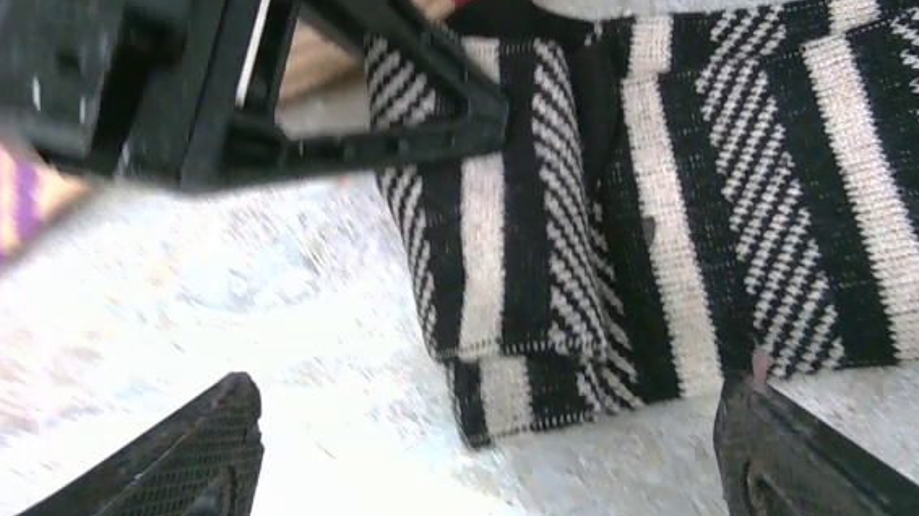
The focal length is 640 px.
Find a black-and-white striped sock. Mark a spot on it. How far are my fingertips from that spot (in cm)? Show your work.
Where the fingertips would meet: pixel (487, 408), depth: about 9.5 cm
Black-and-white striped sock: pixel (711, 192), depth: about 16.1 cm
Ahead = object depth - fingertip depth = 16.1 - 9.5 = 6.6 cm
Right of the fingertips: about 5.8 cm
Down from the fingertips: about -3.1 cm
Straight-line distance = sqrt(ahead^2 + right^2 + down^2) = sqrt(6.6^2 + 5.8^2 + (-3.1)^2) = 9.3 cm
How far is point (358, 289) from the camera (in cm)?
18.8
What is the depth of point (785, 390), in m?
0.143
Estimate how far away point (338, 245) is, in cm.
19.5
